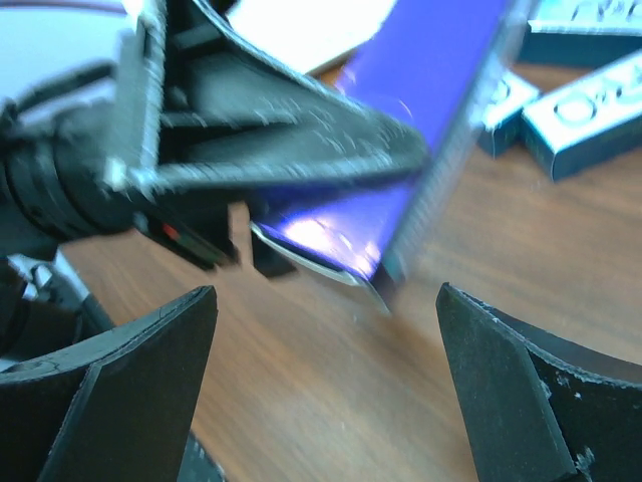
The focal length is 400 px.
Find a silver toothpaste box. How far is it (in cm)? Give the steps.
Position in the image: (585, 123)
Endpoints: (576, 81), (612, 157)
Span in the image = sqrt((612 - 576)^2 + (157 - 81)^2) = 84 px
Physical span: about 6.2 cm
Depth = focal length * physical span / span in the image = 400 * 6.2 / 84 = 29.5 cm
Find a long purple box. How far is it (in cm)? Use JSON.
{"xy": [431, 69], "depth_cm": 12.8}
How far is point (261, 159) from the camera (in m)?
0.12
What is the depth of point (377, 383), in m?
0.29
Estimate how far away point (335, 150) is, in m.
0.12
